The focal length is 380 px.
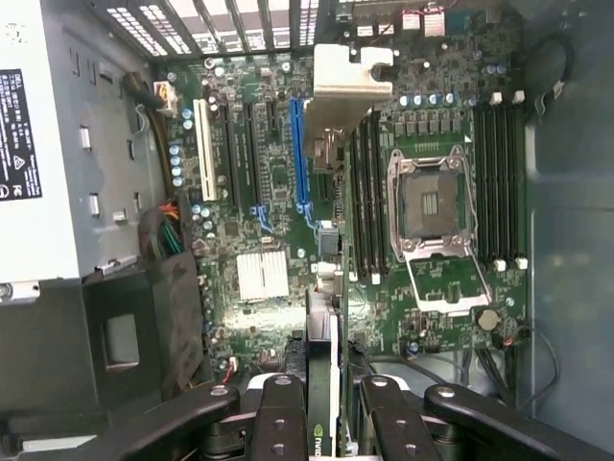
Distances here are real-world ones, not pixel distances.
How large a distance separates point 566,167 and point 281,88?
24.5 cm

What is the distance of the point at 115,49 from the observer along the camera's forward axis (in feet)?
0.863

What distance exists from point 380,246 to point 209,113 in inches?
7.61

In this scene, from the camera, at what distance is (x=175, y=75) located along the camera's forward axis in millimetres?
328

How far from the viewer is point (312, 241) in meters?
0.347

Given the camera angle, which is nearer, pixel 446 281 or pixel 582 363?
pixel 582 363

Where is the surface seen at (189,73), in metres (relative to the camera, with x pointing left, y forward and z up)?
(0.102, 0.329, 0.141)

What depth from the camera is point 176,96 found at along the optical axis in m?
0.330

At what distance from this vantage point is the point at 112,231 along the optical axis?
0.239 m

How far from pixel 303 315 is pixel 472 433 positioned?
0.876 feet

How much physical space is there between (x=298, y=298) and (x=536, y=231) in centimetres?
22.5

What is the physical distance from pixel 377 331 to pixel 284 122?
0.212 m

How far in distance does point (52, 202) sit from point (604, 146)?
1.146 feet

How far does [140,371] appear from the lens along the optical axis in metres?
0.225

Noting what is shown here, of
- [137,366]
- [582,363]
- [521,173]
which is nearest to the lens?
[137,366]

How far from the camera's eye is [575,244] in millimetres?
295

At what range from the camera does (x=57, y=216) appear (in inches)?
7.71

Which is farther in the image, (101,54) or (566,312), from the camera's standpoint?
(566,312)

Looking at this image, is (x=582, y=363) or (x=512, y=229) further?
(x=512, y=229)

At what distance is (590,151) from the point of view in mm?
274

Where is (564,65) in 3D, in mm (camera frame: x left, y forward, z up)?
(-200, 288, 131)

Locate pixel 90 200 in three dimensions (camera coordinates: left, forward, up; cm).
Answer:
(12.5, 21.8, 2.0)

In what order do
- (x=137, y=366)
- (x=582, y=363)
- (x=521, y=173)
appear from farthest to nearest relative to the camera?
1. (x=521, y=173)
2. (x=582, y=363)
3. (x=137, y=366)
